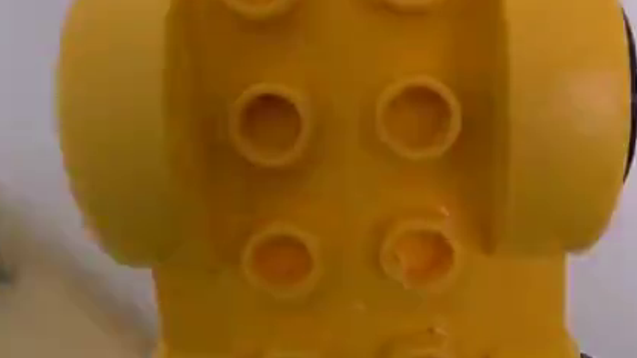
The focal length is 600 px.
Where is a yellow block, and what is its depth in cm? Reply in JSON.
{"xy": [349, 150], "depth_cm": 7.0}
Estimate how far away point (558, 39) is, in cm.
5.9
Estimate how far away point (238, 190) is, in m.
0.071
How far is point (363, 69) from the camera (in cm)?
6.8
